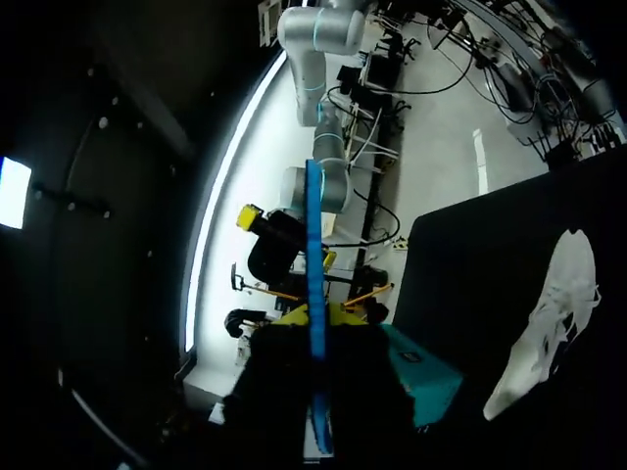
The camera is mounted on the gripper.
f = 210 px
Q: Say how much deeper the surface at (212, 98) sits than the surface at (169, 340). Report lengths in metres. Roughly is fine. Tell me briefly.
A: That's about 0.5 metres.
Q: How much is the distance from the surface at (394, 291) to the surface at (213, 292), in metres? Roughly is fine. Tell me briefly.
A: The distance is about 2.7 metres.
Q: Depth-wise, which is further back, the surface at (425, 323) or the surface at (471, 148)? Tell me briefly.
A: Probably the surface at (471, 148).
Q: Tell me if the surface at (213, 292) is nearer to the camera than 3.9 metres. Yes or no?
A: yes
Q: From this vantage point, how far off is the surface at (394, 291), in metres? Roughly is fine. Tell me briefly.
A: 2.1 metres or so.
Q: What's the range from the camera to the surface at (165, 244), in metres? Roughly is fine. Tell me briefly.
A: Roughly 2.6 metres.
Q: Distance, the surface at (212, 98) to the surface at (471, 148), in metres? Roughly is fine. Tell me briefly.
A: Estimated: 4.1 metres.
